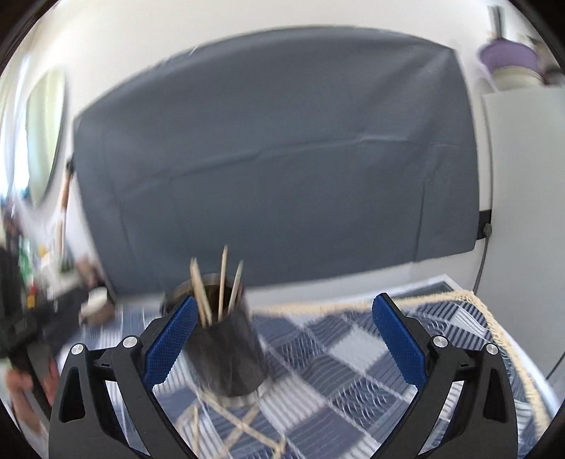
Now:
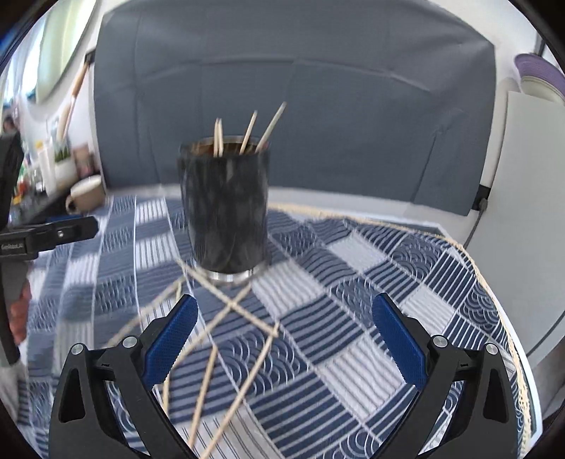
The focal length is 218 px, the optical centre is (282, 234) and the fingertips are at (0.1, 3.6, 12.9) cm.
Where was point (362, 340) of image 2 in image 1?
[364, 443]
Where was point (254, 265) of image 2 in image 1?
[259, 384]
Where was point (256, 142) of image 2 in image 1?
[232, 285]
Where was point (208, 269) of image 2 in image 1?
[217, 393]
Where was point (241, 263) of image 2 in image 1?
[244, 385]
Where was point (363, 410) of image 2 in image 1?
out of view
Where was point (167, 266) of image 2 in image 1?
[182, 391]
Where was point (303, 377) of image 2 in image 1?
out of view
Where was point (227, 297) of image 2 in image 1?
[238, 418]
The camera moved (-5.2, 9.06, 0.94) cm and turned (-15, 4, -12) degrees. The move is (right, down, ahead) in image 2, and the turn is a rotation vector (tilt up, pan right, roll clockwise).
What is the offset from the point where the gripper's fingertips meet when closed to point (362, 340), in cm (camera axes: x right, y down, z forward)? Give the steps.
In image 1: (364, 443)
Lens distortion: significant, but it mostly cancels in the depth
Corrected for the turn = (364, 443) rotated by (15, -4, 12) degrees = (303, 360)
Disparity in x = 303 - 362 = -59 px
Pixels from centre = 303 - 282 = 21 px
Depth = (focal length * move right - pixels from centre * move ahead) / disparity = (218 * (-5.2) - 21 * 0.94) / (-59) = (-1133.6 - 19.74) / (-59) = -1153.34 / (-59) = 19.5 cm
Right of the camera ≈ 8.3 cm
Down from the camera ≈ 10.9 cm
From the fingertips = (right, down, depth) - fingertips = (8.3, 10.9, 19.5) - (0.1, 3.6, 12.9) = (8.2, 7.3, 6.6) cm
Between the fingers? no
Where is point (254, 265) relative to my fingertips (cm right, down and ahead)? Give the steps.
In image 1: (259, 384)
Lens distortion: too large to triangulate
Estimated depth ≈ 27.5 cm
Right of the camera = (x - centre x) * depth / focal length = (254 - 282) * 27.5 / 218 = -3.5 cm
Down from the camera = (y - centre y) * depth / focal length = (265 - 234) * 27.5 / 218 = 3.9 cm
From the fingertips = (right, down, depth) - fingertips = (-3.5, 3.9, 27.5) - (0.1, 3.6, 12.9) = (-3.6, 0.3, 14.6) cm
Between the fingers? no
